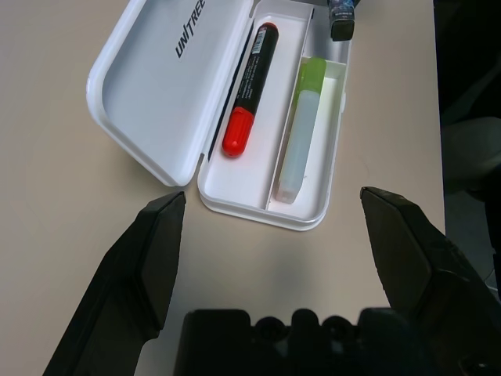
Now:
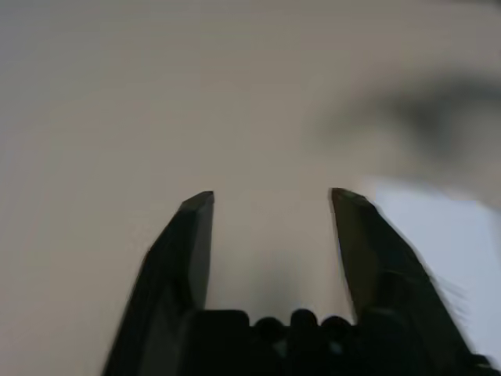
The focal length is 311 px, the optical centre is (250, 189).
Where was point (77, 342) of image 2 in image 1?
[10, 151]
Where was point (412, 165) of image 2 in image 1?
out of view
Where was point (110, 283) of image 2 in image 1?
[25, 107]
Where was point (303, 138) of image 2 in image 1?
out of view
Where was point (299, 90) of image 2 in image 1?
out of view
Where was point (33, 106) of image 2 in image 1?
out of view
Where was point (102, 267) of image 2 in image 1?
[12, 97]
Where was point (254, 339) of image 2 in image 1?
on the gripper
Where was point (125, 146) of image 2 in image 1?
out of view
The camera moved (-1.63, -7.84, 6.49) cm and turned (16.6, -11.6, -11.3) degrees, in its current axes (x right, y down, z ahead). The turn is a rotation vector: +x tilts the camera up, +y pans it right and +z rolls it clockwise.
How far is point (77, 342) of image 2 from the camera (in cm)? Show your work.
Match in image 1: (10, 151)
Lens distortion: small
Corrected for the turn = (10, 151) rotated by (-16.6, 11.6, 11.3) degrees = (102, 206)
Parallax in y = 206 - 342 = -136 px
Pixels from centre = 206 - 189 = 17 px
Depth = (focal length × move down - pixels from centre × move ahead) / parallax = (311 × (-7.84) - 17 × 6.49) / (-136) = (-2438.24 - 110.33) / (-136) = -2548.57 / (-136) = 18.7 cm
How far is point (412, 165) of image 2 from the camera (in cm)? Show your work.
Match in image 1: out of view, so can't triangulate
Depth ≈ 27.7 cm
